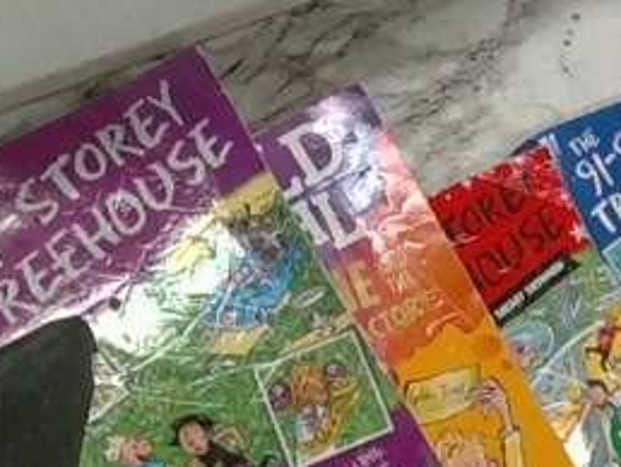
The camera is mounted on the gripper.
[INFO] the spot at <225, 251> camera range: 34.2 centimeters.
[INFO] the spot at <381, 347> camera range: 37.0 centimeters.
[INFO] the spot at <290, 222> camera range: 33.7 centimeters.
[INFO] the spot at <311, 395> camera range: 33.5 centimeters.
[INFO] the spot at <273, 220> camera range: 33.9 centimeters.
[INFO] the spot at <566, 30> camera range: 50.7 centimeters.
